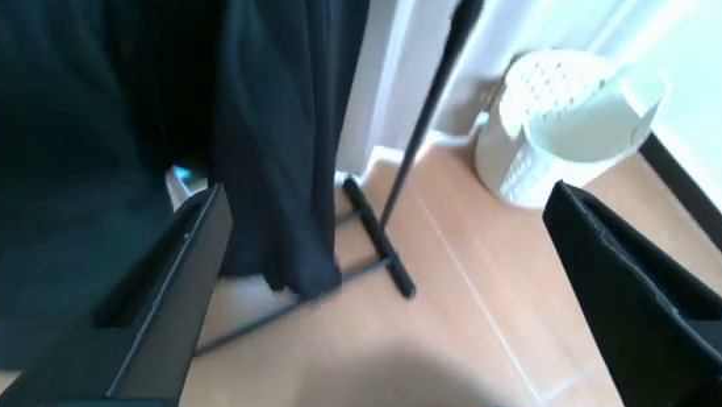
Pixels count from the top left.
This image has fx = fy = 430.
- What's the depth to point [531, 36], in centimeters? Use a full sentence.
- The depth of point [531, 36] is 105.7 centimeters.
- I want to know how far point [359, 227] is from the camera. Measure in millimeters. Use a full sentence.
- In camera coordinates, point [359, 227] has a depth of 1223 millimeters.
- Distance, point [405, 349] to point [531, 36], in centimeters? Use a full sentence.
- A straight line from point [405, 349] to point [531, 36] would be 84.6 centimeters long.
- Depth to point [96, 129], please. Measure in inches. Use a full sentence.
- Point [96, 129] sits 11.2 inches from the camera.
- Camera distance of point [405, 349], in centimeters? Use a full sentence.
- Seen from the camera, point [405, 349] lies at a depth of 108.8 centimeters.
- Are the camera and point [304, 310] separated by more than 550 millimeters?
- Yes.
